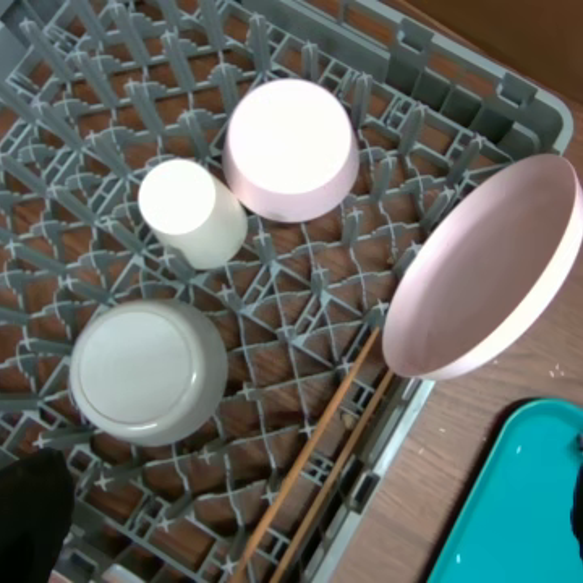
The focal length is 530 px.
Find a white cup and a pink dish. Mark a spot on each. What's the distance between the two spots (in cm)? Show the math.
White cup: pixel (149, 353), depth ≈ 37.8 cm
Pink dish: pixel (488, 272), depth ≈ 38.8 cm
Difference across the image ≈ 25.3 cm
Depth difference = 38.8 - 37.8 = 1.0 cm
Distance = sqrt(difference across the image^2 + depth difference^2) = sqrt(25.3^2 + 1.0^2) = 25.3 cm
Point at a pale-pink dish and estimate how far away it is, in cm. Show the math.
Pixel: (289, 151)
Edges: (291, 80), (291, 221)
Span in pixels = 221 - 80 = 141 px
Physical span ≈ 11.2 cm
Distance from the camera = focal length * physical span / span in pixels = 530 * 11.2 / 141 = 42.1 cm
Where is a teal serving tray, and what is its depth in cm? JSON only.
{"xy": [512, 541], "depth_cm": 45.2}
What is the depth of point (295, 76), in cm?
51.0
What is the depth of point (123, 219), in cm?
48.3
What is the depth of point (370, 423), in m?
0.448
